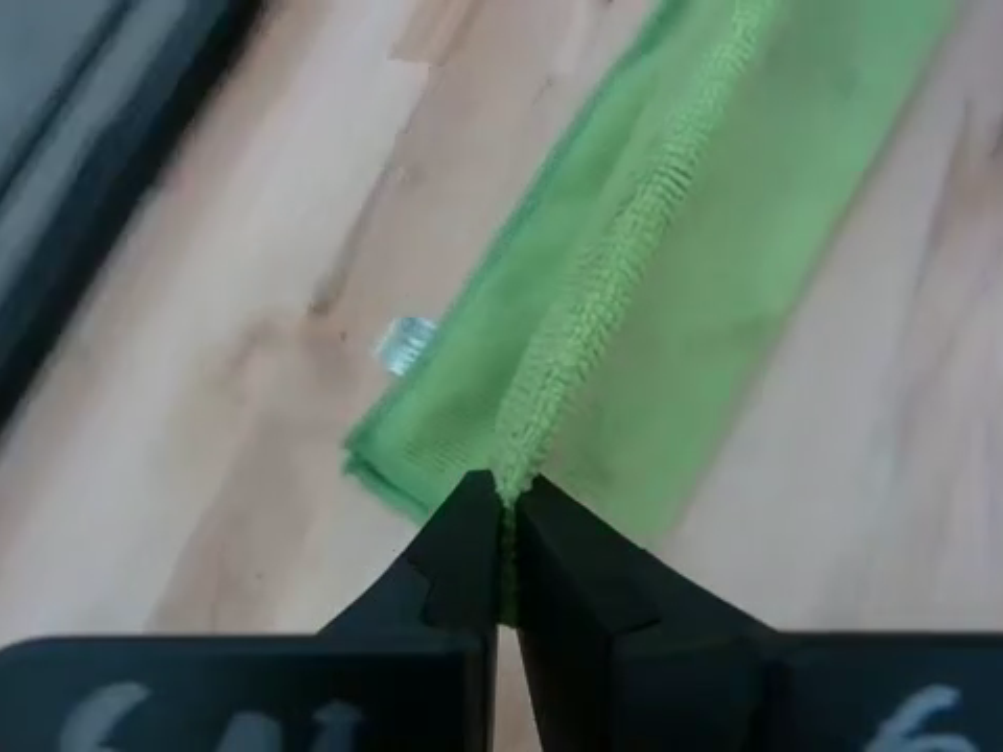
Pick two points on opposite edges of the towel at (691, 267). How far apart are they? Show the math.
Actual size ~ 9.3 cm
Edges: (545, 163), (778, 329)
Apparent size = sqrt((778 - 545)**2 + (329 - 163)**2) = 286 px
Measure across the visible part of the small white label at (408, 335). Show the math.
Actual size ~ 2.1 cm
Edges: (385, 367), (422, 317)
Apparent size = sqrt((422 - 385)**2 + (367 - 317)**2) = 62 px
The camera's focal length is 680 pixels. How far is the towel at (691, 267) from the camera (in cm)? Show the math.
Distance = focal length * actual size / apparent size = 680 * 9.3 / 286 = 22.1 cm
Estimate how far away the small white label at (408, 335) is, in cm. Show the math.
Distance = focal length * actual size / apparent size = 680 * 2.1 / 62 = 23.0 cm
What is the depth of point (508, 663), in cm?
18.6
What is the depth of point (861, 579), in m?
0.170
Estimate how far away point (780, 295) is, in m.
0.199
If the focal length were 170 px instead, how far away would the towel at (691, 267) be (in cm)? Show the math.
Distance = focal length * actual size / apparent size = 170 * 9.3 / 286 = 5.5 cm
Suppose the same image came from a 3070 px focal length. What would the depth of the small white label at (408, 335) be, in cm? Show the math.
Distance = focal length * actual size / apparent size = 3070 * 2.1 / 62 = 104.0 cm
